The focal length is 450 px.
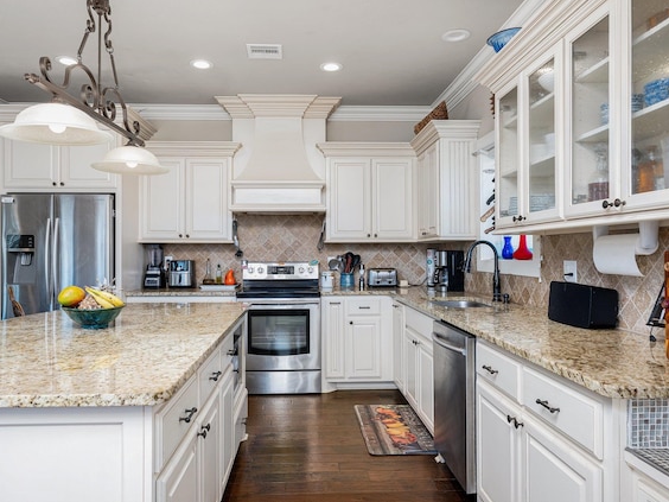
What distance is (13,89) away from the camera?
3.94 m

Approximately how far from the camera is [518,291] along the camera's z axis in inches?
119

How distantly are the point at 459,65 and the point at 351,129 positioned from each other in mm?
1330

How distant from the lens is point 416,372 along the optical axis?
314 centimetres

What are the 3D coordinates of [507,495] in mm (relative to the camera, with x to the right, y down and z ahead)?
(661, 938, 1760)

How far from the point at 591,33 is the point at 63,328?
2467 millimetres

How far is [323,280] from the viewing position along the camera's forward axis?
4495mm

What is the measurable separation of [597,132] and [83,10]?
112 inches

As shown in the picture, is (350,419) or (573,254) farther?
(350,419)

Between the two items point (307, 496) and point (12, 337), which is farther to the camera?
point (307, 496)

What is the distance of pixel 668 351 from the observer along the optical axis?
1.46 meters

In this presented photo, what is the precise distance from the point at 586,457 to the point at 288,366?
2.89m

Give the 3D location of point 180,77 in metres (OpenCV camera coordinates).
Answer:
(-1.27, -1.44, 3.72)

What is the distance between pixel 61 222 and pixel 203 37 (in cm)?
193

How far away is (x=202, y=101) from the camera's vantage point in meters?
4.31

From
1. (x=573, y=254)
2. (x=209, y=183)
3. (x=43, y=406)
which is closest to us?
(x=43, y=406)

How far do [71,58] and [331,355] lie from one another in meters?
3.13

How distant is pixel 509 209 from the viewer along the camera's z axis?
243 cm

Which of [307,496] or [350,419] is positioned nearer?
[307,496]

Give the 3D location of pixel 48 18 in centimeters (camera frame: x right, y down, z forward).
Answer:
(-178, -144, 276)

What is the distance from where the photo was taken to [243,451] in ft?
8.99

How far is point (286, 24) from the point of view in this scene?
2872 mm

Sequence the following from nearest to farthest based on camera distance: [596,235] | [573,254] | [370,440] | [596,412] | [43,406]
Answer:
[43,406] < [596,412] < [596,235] < [573,254] < [370,440]
